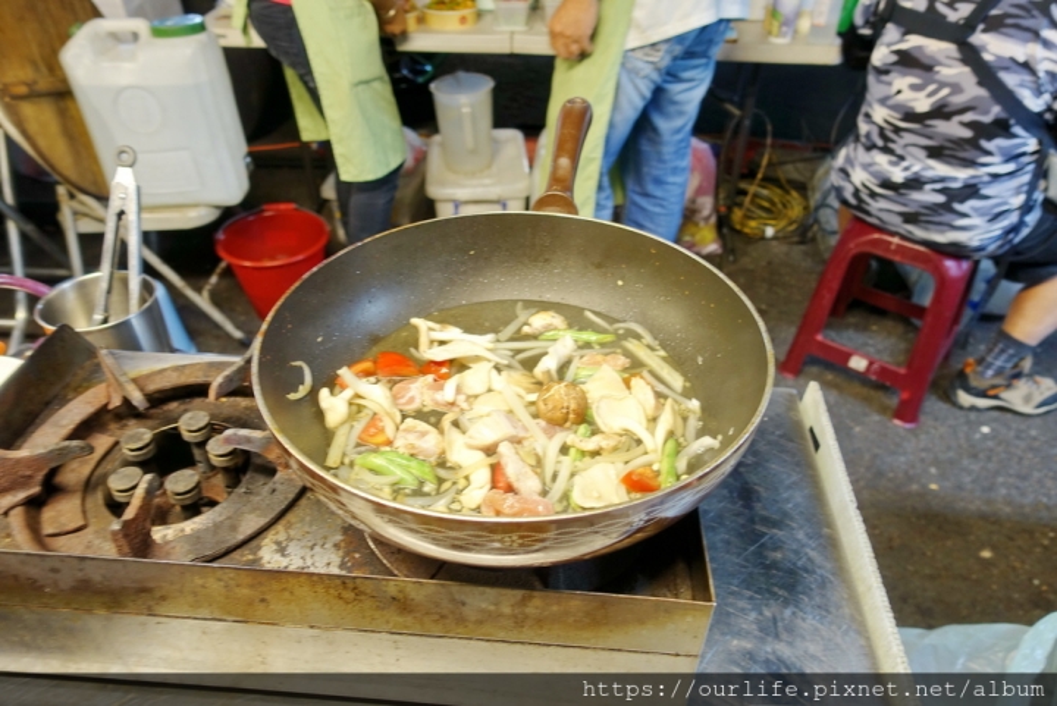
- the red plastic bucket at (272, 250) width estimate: 0.7 ft.
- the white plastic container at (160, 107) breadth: 1.0 ft.
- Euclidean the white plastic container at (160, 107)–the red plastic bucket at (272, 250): 1.2 ft.
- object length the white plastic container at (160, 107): 1.4 ft.
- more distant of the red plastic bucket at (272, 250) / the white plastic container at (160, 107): The red plastic bucket.
